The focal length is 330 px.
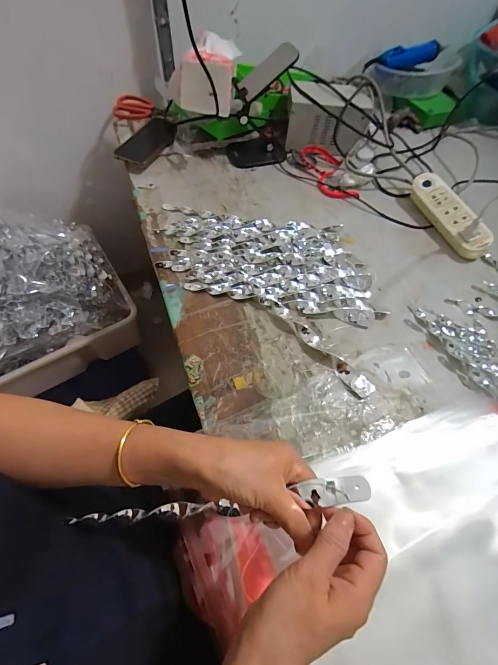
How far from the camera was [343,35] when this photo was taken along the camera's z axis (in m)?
0.782

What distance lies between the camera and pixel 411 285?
21.70 inches

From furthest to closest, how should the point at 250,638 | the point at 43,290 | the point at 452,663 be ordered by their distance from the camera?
the point at 43,290
the point at 452,663
the point at 250,638

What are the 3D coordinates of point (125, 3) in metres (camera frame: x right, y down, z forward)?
(-0.231, -0.615, 0.616)

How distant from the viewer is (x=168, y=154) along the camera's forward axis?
697mm

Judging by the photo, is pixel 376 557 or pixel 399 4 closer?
pixel 376 557

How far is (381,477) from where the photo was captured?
1.270 feet

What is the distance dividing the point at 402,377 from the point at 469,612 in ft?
0.835

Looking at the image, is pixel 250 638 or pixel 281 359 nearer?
pixel 250 638

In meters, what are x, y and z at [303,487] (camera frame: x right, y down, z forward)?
(0.048, 0.136, 0.288)

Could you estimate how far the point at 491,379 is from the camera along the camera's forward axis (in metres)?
0.439

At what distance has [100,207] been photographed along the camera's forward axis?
1.021 meters

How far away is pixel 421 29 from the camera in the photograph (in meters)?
0.851

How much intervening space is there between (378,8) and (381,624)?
1123mm

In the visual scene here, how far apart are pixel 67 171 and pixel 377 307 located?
0.905 metres

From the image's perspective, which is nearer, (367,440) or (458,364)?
(367,440)

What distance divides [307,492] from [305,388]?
17.8cm

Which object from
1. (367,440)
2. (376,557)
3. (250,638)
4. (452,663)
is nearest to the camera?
(250,638)

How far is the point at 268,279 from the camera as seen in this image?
53.1 cm

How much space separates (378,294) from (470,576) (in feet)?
1.224

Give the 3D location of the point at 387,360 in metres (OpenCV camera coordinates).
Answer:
(0.203, 0.041, 0.482)

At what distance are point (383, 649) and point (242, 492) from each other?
0.215 meters

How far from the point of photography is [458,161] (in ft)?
2.526
